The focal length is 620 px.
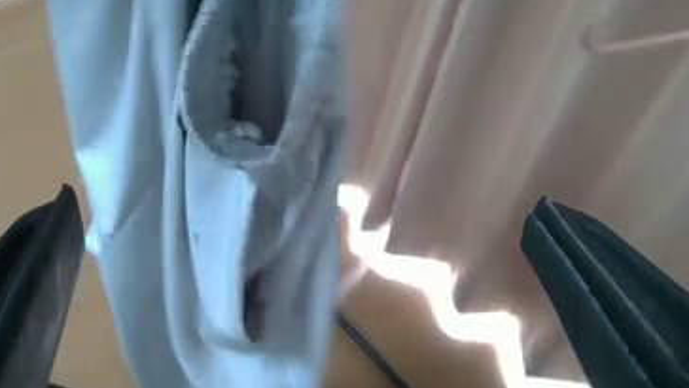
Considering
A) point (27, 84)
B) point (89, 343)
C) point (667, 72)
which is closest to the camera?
point (667, 72)

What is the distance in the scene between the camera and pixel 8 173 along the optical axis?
1355 mm

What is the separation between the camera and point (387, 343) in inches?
46.30

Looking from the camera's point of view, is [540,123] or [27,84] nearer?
[540,123]

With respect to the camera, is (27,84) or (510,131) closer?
(510,131)

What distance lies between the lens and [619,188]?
0.915 m

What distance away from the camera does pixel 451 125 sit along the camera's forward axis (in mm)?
1036

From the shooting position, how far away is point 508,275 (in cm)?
114.4

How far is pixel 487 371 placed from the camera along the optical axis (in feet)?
3.812

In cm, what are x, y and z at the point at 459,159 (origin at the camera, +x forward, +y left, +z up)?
(108.7, -18.9, 5.5)

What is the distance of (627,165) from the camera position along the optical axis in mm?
888

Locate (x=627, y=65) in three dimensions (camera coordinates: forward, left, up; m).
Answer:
(0.811, -0.337, 0.153)

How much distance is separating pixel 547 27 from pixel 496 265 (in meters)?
0.449

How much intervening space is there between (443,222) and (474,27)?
16.08 inches

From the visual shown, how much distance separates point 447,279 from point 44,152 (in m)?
0.963

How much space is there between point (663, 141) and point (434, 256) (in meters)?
0.520

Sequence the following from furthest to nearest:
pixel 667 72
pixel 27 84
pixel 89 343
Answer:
pixel 27 84 > pixel 89 343 > pixel 667 72

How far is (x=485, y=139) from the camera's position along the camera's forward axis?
3.341 feet

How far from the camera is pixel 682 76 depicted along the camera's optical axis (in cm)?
77.7

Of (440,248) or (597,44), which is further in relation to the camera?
(440,248)

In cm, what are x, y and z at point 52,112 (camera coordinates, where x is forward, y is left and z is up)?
(149.5, 73.3, 20.7)

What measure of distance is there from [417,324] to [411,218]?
0.205 m

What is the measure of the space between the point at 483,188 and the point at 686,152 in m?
0.321
